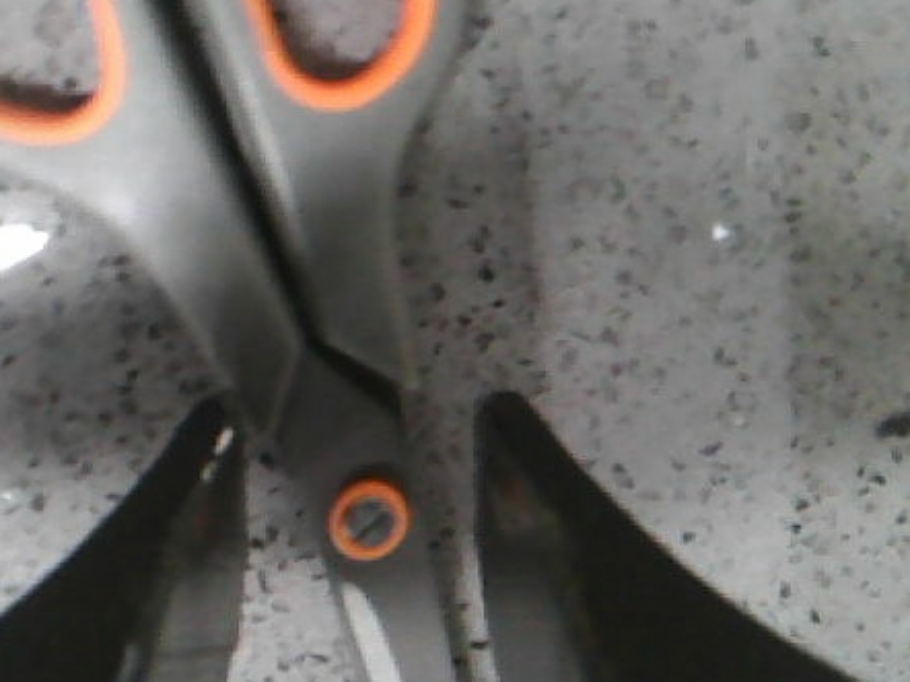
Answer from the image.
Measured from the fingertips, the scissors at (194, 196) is 0.038 metres away.
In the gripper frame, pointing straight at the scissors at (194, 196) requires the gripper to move up.
